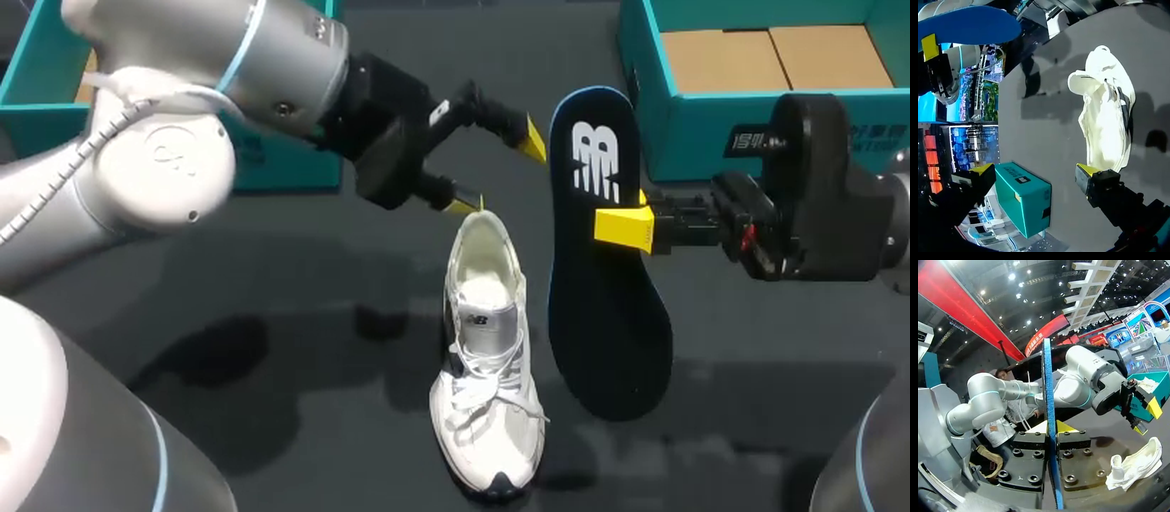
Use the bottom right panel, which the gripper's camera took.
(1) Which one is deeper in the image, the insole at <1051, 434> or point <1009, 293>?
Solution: Point <1009, 293>, by depth.
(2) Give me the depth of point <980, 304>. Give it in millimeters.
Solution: About 3413mm from the camera.
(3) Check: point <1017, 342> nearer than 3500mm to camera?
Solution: no
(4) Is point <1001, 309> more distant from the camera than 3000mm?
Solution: yes
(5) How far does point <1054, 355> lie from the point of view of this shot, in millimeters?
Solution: The camera is 2687mm from point <1054, 355>.
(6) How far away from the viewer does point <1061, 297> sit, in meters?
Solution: Its depth is about 4.625m.
